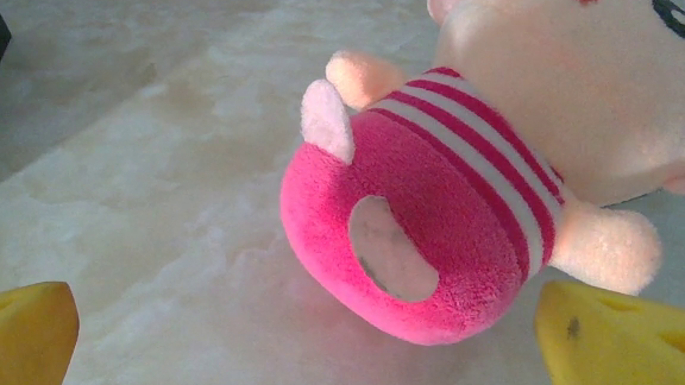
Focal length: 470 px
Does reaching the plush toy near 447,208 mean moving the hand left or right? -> right
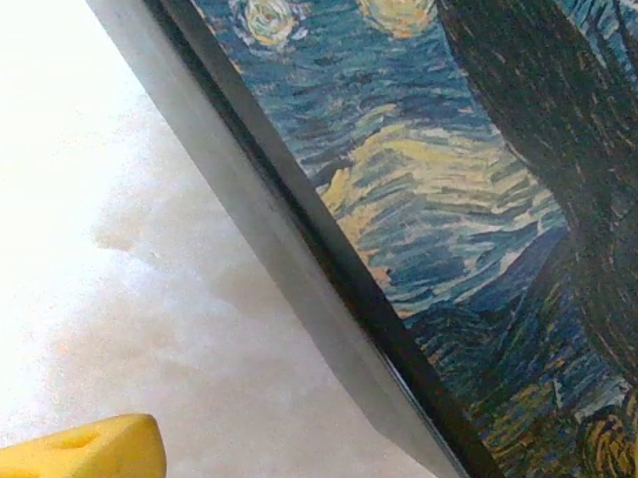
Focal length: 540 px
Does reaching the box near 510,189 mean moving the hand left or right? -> right
